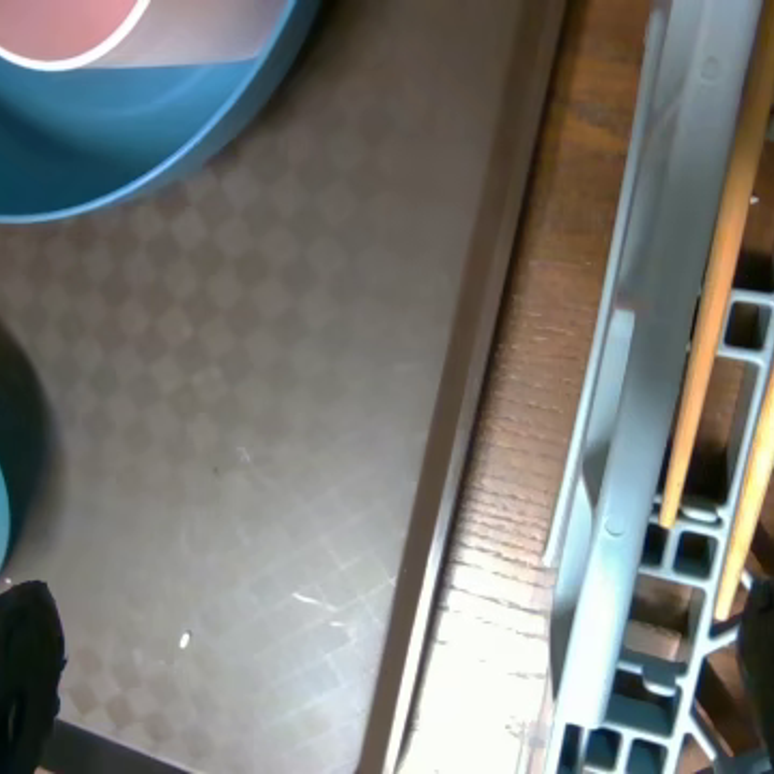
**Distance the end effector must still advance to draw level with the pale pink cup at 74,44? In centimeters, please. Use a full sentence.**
The approach-axis offset between the TCP and the pale pink cup at 74,44 is 19.8 cm.

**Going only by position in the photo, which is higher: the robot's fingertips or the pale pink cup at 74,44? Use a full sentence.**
The pale pink cup at 74,44 is higher in the photo.

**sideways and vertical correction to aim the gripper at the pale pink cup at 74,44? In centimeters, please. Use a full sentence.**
The lateral and vertical move bringing the gripper in line with the pale pink cup at 74,44 is 11.0 cm left and 7.9 cm up.

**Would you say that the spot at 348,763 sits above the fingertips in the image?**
No.

